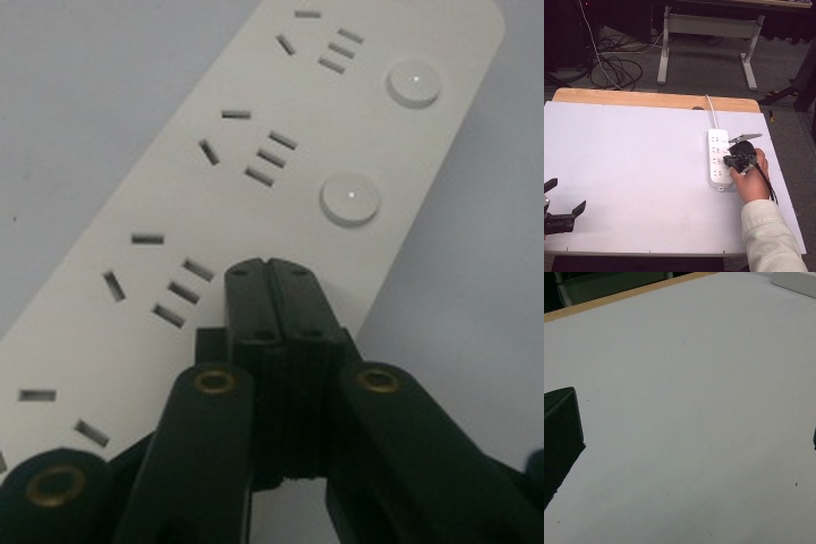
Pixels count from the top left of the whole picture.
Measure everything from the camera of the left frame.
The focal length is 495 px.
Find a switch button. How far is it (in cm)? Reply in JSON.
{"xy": [350, 200], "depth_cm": 11.9}
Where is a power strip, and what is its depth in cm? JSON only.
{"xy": [184, 205], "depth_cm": 11.8}
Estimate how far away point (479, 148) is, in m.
0.166
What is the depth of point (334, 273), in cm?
11.5
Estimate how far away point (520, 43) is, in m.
0.183
